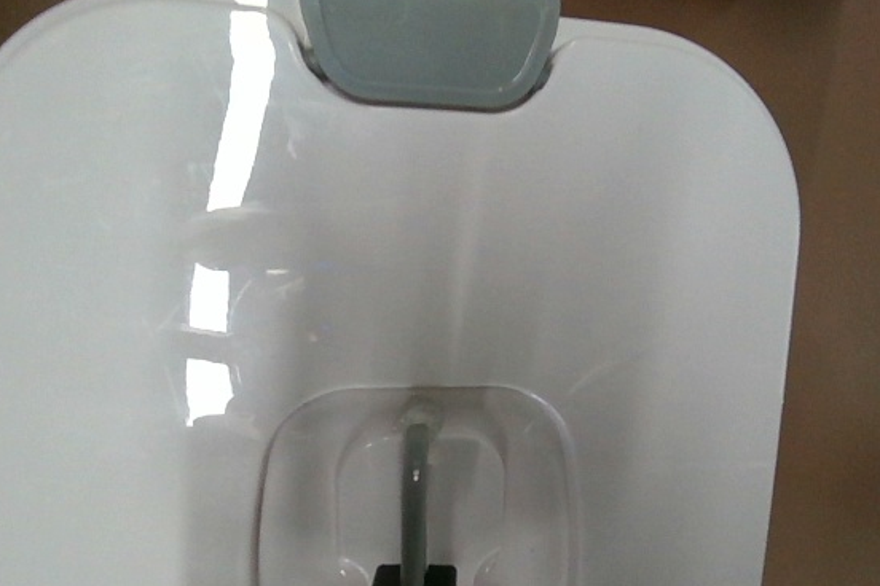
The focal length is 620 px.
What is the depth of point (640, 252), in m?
0.173
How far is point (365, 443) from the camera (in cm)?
18.0
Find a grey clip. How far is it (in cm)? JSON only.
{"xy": [429, 45], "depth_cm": 15.0}
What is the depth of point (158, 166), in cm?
15.2
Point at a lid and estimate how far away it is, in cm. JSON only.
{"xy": [369, 268], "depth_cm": 16.9}
